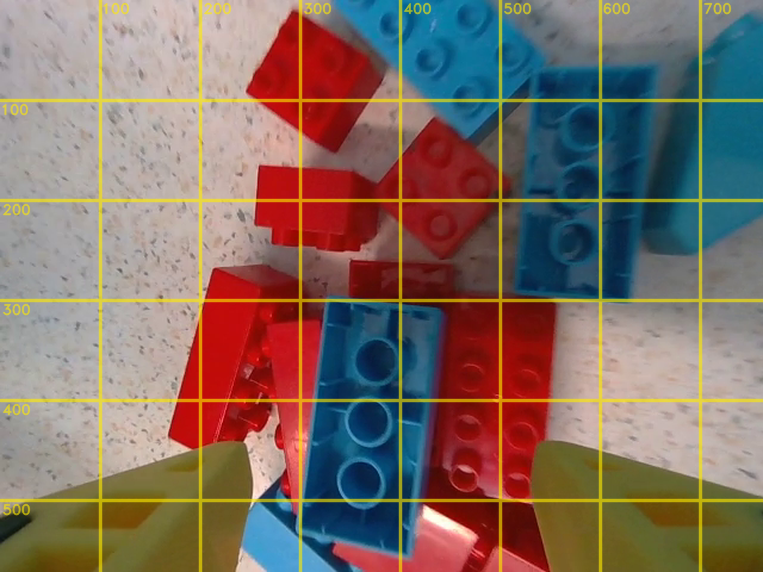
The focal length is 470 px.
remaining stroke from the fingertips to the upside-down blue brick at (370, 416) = 0.030 metres.
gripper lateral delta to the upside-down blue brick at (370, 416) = Left: 0.005 metres.
